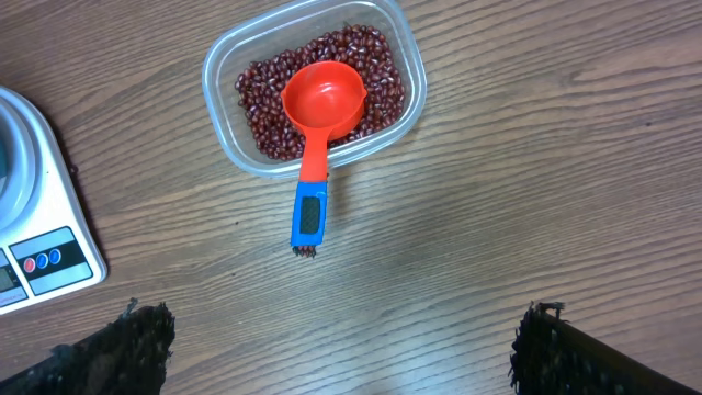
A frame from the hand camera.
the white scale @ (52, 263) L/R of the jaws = left
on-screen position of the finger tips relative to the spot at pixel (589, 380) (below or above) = above
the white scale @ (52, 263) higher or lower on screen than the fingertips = higher
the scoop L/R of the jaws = left
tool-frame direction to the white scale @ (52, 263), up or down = down
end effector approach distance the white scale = 21.1 centimeters
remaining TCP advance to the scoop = 23.2 centimeters
